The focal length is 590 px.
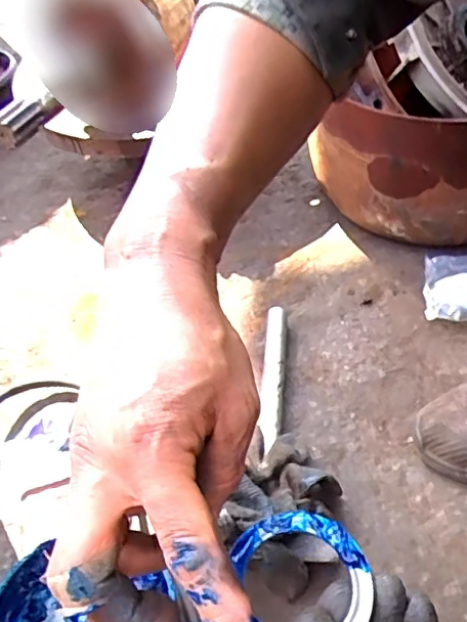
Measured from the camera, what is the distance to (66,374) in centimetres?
62.4

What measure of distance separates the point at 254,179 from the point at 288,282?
37.6 centimetres

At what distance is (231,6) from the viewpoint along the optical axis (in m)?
0.312

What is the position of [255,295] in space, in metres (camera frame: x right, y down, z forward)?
(0.026, -0.017, 0.684)

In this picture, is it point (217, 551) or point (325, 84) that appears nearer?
point (217, 551)

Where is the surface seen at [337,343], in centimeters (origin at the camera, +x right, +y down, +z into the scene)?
(11.0, 3.5, 62.1)

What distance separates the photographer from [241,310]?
67.4 centimetres

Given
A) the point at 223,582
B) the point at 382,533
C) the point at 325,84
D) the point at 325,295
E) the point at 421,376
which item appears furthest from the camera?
the point at 325,295

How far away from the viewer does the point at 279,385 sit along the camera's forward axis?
1.855 feet

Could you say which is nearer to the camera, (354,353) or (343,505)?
(343,505)

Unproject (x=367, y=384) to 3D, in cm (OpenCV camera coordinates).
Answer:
(13.4, 7.4, 58.4)

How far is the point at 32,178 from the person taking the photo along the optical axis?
88.1cm

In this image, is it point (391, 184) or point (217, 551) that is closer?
point (217, 551)

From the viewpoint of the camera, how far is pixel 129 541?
0.265 meters

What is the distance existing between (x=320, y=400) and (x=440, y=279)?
0.652 ft

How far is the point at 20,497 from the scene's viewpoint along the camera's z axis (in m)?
0.523

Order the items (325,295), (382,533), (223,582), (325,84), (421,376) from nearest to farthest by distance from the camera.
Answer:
(223,582) → (325,84) → (382,533) → (421,376) → (325,295)

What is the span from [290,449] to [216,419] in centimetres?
27.0

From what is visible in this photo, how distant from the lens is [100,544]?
0.231 meters

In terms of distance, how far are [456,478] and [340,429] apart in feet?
0.360

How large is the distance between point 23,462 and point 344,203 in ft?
1.496

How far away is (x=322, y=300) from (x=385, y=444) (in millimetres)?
191

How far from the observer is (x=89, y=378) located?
2.046 ft
